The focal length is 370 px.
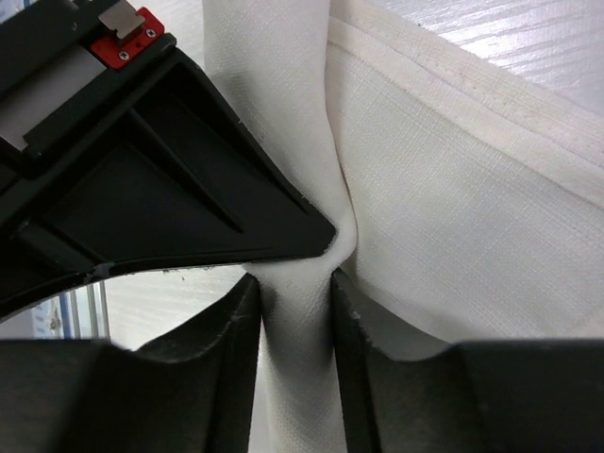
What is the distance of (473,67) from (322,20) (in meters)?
0.06

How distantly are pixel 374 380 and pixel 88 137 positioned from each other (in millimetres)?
85

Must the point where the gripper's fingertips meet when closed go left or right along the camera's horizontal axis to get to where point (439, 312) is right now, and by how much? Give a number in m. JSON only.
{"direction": "right", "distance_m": 0.050}

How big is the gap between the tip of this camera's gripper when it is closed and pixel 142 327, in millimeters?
145

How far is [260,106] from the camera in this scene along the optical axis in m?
0.14

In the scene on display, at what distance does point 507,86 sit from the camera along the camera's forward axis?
0.11 meters

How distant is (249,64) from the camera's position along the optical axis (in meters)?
0.14

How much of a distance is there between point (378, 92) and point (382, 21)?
0.079ft

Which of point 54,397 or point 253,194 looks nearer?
point 54,397

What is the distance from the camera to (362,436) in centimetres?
8.3

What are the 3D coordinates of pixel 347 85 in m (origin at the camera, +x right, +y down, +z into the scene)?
(0.018, -0.054, 0.139)

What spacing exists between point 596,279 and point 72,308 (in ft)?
1.10

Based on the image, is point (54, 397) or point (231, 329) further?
point (231, 329)

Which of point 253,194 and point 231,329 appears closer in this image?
point 231,329

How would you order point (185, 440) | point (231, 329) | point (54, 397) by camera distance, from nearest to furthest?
point (54, 397) → point (185, 440) → point (231, 329)

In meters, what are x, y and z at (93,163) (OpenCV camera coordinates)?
(-0.056, -0.017, 0.099)

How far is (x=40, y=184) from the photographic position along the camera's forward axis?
0.270 feet

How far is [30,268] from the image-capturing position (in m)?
0.09

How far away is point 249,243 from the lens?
0.12m

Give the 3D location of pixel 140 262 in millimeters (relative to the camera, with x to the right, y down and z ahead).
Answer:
(-43, 10, 99)

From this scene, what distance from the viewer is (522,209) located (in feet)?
0.36

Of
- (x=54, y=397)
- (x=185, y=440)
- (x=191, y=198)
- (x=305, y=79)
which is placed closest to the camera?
(x=54, y=397)

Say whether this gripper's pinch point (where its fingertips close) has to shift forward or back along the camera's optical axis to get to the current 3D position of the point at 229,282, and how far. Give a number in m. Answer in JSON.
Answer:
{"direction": "forward", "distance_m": 0.040}

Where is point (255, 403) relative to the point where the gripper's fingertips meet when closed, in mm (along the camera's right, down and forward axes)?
(-21, 69, 38)

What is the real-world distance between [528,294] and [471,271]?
1.7cm

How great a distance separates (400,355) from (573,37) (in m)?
0.10

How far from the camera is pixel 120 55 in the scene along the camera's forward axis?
93mm
